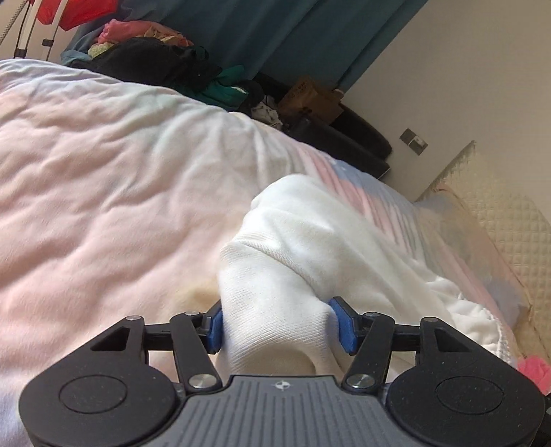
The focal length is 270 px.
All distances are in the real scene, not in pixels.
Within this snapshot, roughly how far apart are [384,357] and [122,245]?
0.154 m

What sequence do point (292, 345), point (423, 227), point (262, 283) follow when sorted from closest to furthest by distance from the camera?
point (292, 345) < point (262, 283) < point (423, 227)

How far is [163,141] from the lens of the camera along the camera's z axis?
0.796 ft

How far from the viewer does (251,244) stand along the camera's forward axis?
14.4 centimetres

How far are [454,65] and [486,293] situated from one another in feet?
4.044

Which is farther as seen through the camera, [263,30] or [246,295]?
[263,30]

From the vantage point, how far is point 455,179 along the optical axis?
0.993 m

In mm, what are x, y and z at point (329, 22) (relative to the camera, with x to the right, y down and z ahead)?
(292, -1146, 1183)

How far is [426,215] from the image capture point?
76.2 cm

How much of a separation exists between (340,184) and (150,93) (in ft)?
1.073

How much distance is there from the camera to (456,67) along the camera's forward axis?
1040 millimetres

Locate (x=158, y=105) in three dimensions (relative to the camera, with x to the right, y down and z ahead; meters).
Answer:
(-0.143, -0.146, 0.285)

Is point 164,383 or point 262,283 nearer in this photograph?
point 164,383

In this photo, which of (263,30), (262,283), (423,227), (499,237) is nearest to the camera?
(262,283)

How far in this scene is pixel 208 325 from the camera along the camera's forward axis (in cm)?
9.9

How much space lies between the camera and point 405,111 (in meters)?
1.292

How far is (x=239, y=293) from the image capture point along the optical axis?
0.121 m

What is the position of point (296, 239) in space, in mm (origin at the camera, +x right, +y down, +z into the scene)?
(11, 9, 147)

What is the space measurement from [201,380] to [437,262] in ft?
1.962

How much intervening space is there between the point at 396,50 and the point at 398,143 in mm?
689

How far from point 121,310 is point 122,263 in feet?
0.107

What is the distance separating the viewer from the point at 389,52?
1370 mm

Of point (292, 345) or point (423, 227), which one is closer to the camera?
point (292, 345)
